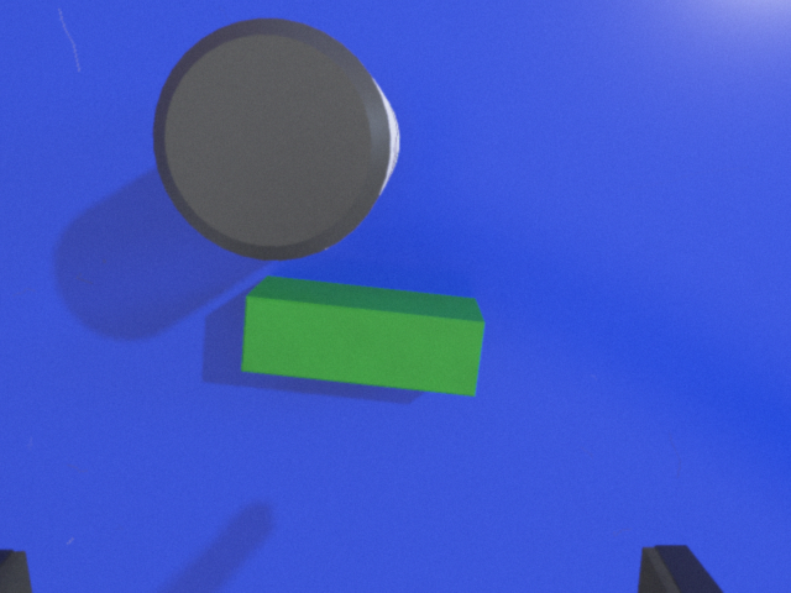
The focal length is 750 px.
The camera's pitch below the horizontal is 78 degrees.
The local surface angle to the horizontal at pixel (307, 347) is 0 degrees.
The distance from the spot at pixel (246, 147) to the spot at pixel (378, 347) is 11.9cm.
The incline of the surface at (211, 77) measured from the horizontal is 0 degrees.
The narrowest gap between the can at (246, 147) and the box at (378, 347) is 3.0cm.
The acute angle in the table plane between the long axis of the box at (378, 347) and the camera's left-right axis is 6 degrees.
